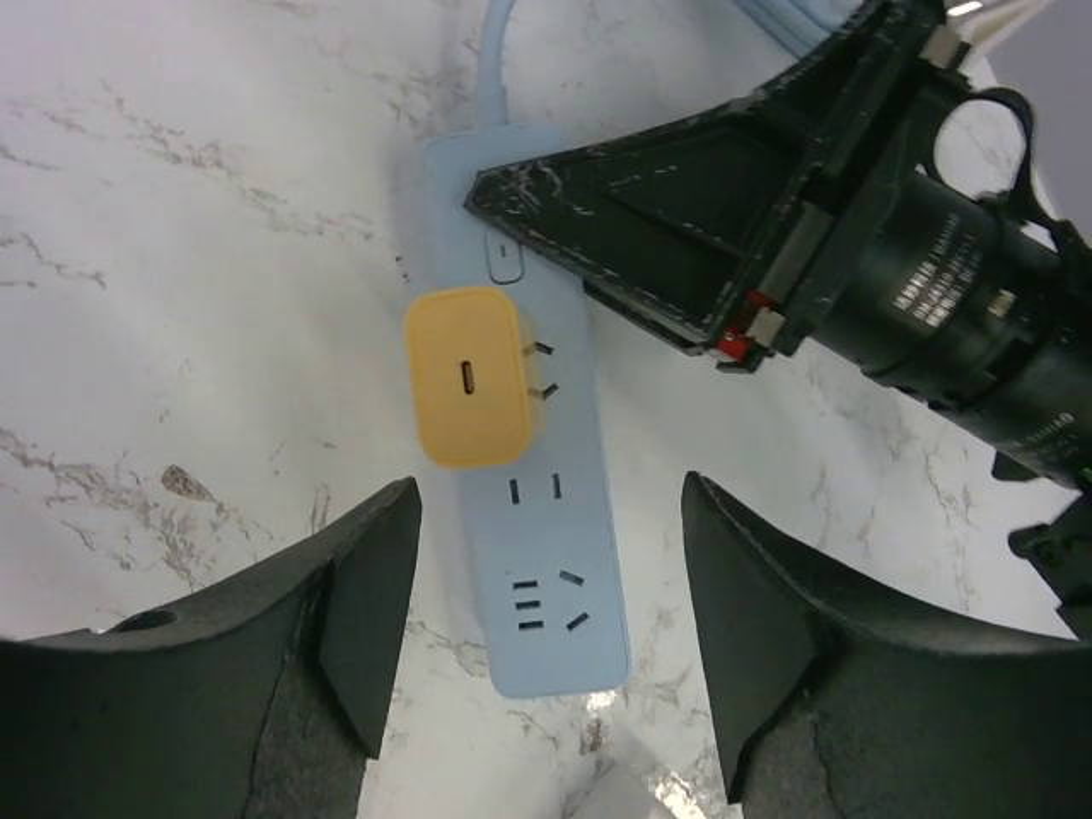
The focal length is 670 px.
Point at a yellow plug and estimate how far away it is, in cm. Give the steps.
Pixel: (468, 333)
Endpoints: (463, 289), (487, 465)
Apparent size = sqrt((487 - 463)^2 + (465 - 289)^2) = 178 px
Real size: about 4.2 cm
Distance from the camera = focal length * real size / apparent size = 670 * 4.2 / 178 = 15.8 cm
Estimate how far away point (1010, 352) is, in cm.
18.4
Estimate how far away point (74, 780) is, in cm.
4.8
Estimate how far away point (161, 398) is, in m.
0.192
